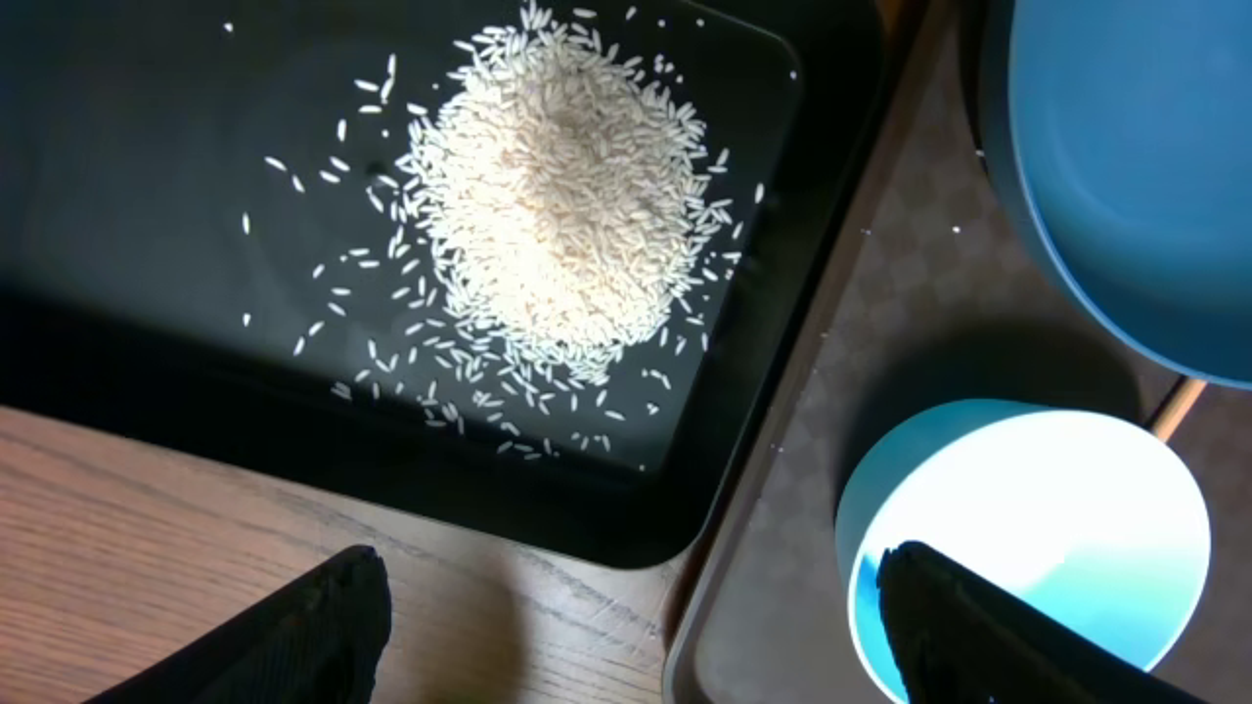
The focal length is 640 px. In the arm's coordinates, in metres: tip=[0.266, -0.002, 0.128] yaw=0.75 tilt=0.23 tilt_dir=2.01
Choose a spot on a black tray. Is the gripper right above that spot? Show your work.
Black tray: pixel (137, 272)
Spot straight below the gripper: (601, 360)
Gap right in the picture ≈ -0.155 m
Gap up in the picture ≈ 0.031 m
Picture right, in the arm's axes = (cos(yaw), sin(yaw)) = (cos(0.75), sin(0.75)) = (0.732, 0.682)
Picture up, in the arm's axes = (-sin(yaw), cos(yaw)) = (-0.682, 0.732)
Move = gap right · picture right + gap up · picture up = -0.155 · (0.732, 0.682) + 0.031 · (-0.682, 0.732) = (-0.135, -0.083) m
New position = tip + move = (0.266, -0.002) + (-0.135, -0.083) = (0.131, -0.085) m
Distance to move = √((-0.135)² + (-0.083)²) = 0.158 m
Lined up (within 0.02 m)? 0.158 ≥ 0.02, so no
